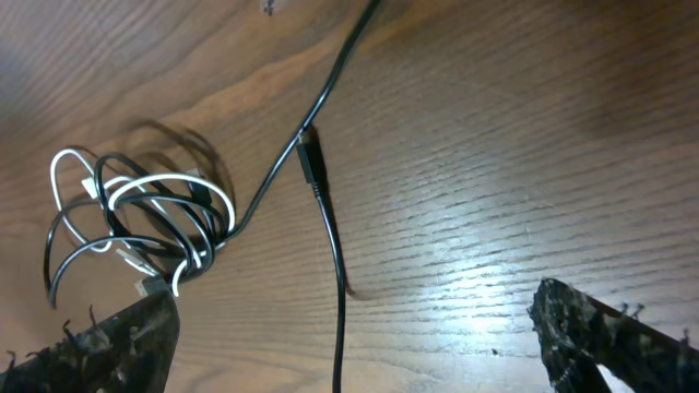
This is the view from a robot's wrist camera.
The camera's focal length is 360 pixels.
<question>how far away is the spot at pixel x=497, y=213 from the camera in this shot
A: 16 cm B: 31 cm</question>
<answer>A</answer>
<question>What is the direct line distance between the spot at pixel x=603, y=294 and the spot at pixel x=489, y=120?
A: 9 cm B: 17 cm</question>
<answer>A</answer>
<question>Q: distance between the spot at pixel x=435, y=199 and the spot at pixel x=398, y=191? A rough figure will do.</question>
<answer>2 cm</answer>
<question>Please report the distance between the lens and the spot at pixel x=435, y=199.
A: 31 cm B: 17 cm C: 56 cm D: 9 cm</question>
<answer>B</answer>
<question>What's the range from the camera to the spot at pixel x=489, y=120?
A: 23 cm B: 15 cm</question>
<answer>B</answer>
